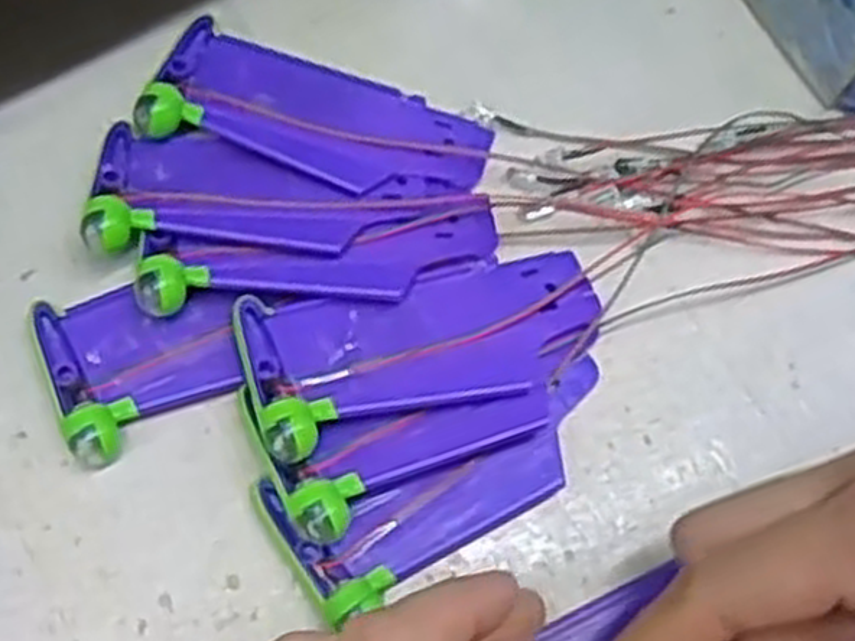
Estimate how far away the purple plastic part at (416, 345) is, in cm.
26.9
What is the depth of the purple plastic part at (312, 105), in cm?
29.6
